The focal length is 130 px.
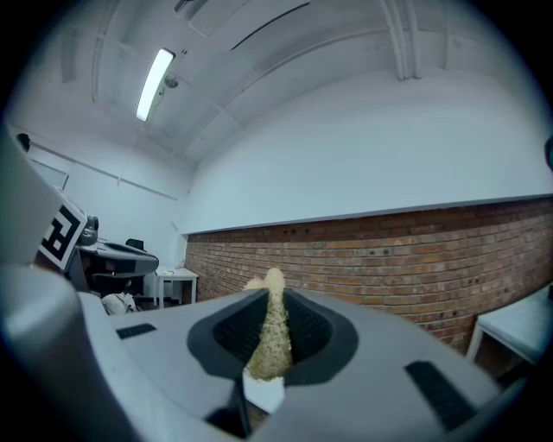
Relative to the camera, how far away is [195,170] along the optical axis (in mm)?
2731

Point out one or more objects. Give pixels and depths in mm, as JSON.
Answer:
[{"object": "sponge", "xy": [271, 325], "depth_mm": 95}]

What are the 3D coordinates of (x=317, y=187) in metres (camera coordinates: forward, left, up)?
(0.856, -0.274, 0.245)

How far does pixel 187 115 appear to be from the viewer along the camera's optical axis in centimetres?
153.7

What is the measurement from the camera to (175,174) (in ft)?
7.716

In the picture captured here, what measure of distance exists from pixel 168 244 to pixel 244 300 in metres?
2.952

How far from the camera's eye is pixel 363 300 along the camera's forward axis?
64.4 cm

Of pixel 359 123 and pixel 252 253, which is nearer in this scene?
pixel 359 123

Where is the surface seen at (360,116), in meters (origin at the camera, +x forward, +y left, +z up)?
(0.753, -0.653, 0.838)

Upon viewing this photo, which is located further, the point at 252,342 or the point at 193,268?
the point at 193,268

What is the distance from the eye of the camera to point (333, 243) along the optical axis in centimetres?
84.9

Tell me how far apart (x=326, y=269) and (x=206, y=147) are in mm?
2921

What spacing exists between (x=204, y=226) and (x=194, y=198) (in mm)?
932

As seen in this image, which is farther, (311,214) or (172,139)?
(172,139)

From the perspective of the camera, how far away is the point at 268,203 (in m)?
1.084

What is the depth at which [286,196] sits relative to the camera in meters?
0.992

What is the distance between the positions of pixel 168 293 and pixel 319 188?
3.065 m

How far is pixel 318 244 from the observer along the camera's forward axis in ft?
2.967
